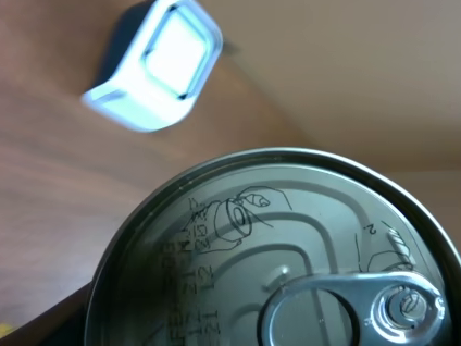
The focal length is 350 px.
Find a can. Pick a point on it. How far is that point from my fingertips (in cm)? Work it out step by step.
Where the fingertips would meet: at (280, 276), depth ~ 9.5 cm
Can: at (279, 251), depth ~ 6.8 cm
Ahead = object depth - fingertip depth = 6.8 - 9.5 = -2.7 cm
Right of the fingertips ~ 0.0 cm
Down from the fingertips ~ -1.4 cm
Distance = sqrt(ahead**2 + right**2 + down**2) = sqrt((-2.7)**2 + 0.0**2 + (-1.4)**2) = 3.0 cm
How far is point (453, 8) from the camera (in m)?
0.42
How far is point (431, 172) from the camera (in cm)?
97.4
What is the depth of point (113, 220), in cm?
35.9
